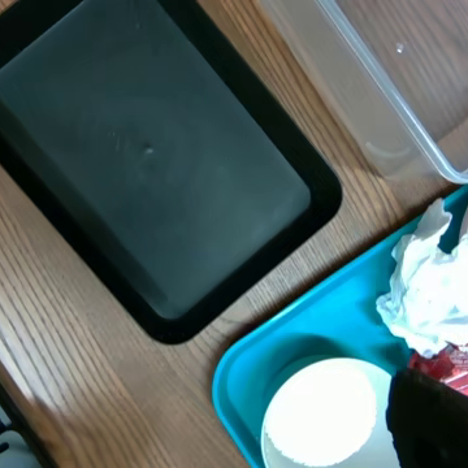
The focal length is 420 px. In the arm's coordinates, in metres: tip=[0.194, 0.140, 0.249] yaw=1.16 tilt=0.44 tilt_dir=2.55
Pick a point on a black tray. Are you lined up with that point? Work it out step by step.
Black tray: pixel (172, 311)
Spot straight below the gripper: (162, 269)
Error right in the picture ≈ 0.008 m
Error up in the picture ≈ -0.034 m
Picture right, in the arm's axes = (cos(yaw), sin(yaw)) = (cos(1.16), sin(1.16)) = (0.399, 0.917)
Picture up, in the arm's axes = (-sin(yaw), cos(yaw)) = (-0.917, 0.399)
Move = error right × picture right + error up × picture up = 0.008 × (0.399, 0.917) + (-0.034) × (-0.917, 0.399) = (0.034, -0.006) m
Goal = tip + move = (0.194, 0.140) + (0.034, -0.006) = (0.228, 0.134) m
Length of the move = √(0.034² + (-0.006)²) = 0.035 m
Lined up (within 0.02 m)? 0.035 ≥ 0.02, so no
